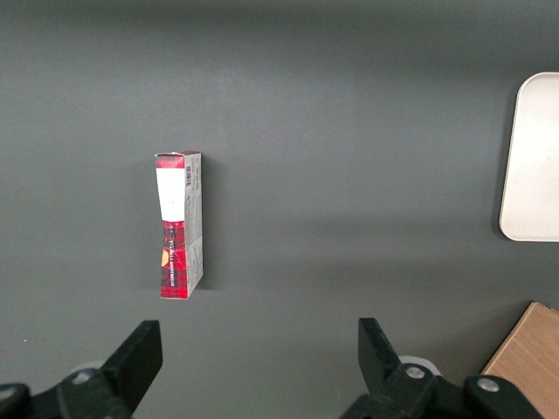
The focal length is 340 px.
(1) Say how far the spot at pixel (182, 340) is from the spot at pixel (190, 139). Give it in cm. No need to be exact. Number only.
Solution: 34
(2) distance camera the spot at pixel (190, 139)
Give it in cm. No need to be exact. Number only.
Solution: 51
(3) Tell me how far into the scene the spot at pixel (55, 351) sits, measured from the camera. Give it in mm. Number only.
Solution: 577
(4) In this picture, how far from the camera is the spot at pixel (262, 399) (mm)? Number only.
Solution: 602
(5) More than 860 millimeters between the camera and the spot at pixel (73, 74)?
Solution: No
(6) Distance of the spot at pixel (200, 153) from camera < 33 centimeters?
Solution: No
